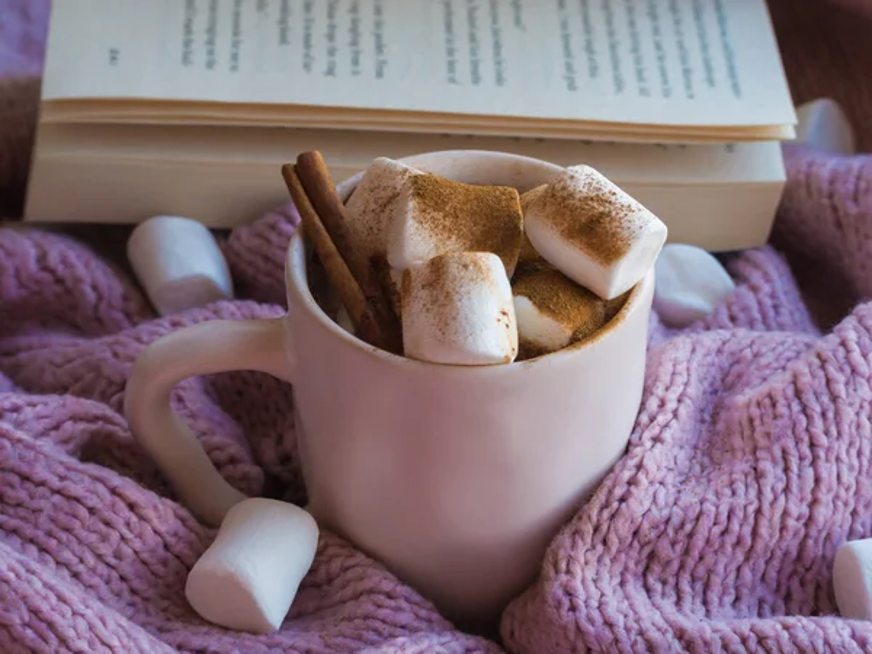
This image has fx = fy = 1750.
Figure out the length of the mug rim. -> 8.2 cm
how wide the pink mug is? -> 11.9 cm
